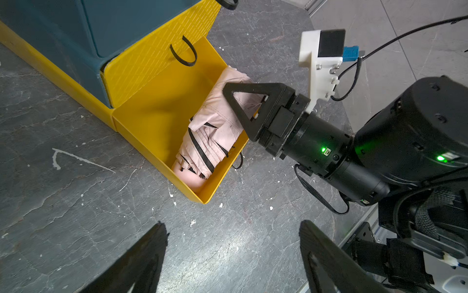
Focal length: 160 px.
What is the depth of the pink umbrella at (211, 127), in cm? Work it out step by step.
Real size ~ 6.4 cm
Edge pixels: (193, 116), (235, 142)
Size in pixels = sqrt((235 - 193)**2 + (142 - 116)**2) = 49 px
Depth = focal length * real size / size in pixels = 160 * 6.4 / 49 = 20.9 cm
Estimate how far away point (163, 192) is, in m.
0.243
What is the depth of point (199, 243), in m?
0.250
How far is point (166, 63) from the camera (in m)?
0.199
